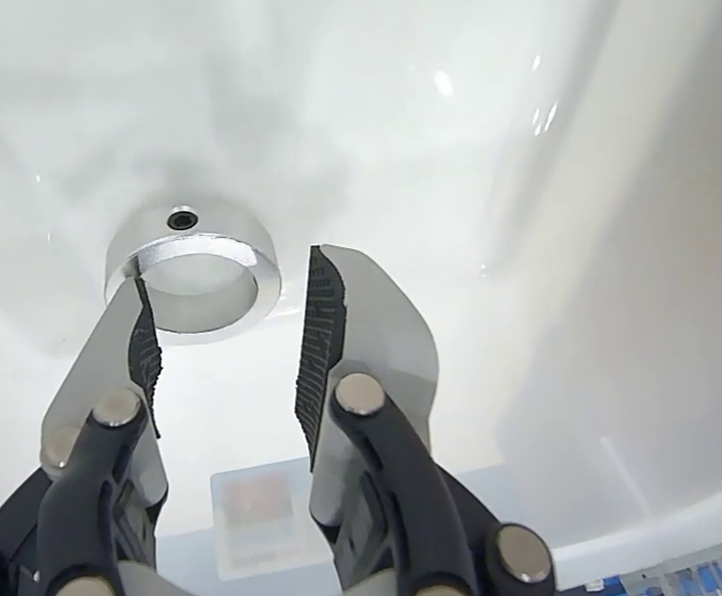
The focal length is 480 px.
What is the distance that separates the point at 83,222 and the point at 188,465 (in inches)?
3.28

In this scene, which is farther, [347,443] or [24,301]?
[24,301]

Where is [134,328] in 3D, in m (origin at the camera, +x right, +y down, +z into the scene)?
(-0.051, 0.007, 0.099)

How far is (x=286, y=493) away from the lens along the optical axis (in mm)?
146

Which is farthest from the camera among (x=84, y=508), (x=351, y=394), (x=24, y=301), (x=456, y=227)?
(x=456, y=227)

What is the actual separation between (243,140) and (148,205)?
0.03 m

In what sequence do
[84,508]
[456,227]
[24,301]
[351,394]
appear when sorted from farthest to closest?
[456,227]
[24,301]
[351,394]
[84,508]

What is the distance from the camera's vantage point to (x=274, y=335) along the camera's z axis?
174 millimetres

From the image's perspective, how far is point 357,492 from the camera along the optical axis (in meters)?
0.08

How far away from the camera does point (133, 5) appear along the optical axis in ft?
0.27

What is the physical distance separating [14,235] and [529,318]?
0.17 metres

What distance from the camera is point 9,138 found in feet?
0.30

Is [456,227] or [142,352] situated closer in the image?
[142,352]

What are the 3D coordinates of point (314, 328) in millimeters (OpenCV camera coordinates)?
(-12, 7, 105)

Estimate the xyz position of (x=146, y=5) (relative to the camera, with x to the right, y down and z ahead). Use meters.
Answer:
(-0.041, -0.056, 0.084)

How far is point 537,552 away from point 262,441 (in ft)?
0.33

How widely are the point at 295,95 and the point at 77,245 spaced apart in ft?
0.24

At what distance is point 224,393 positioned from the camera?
163mm

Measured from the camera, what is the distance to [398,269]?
173 mm

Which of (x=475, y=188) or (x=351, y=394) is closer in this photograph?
(x=351, y=394)

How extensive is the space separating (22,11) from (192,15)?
31 millimetres

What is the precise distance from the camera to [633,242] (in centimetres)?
17.8

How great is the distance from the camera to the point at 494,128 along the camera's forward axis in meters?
0.14
